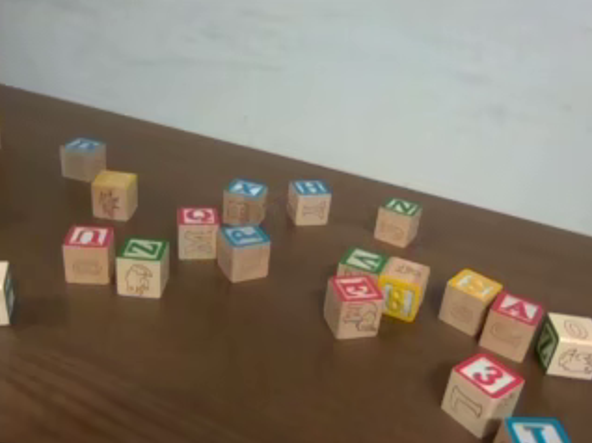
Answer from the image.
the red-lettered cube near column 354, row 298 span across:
4 centimeters
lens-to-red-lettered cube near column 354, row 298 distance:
39 centimeters
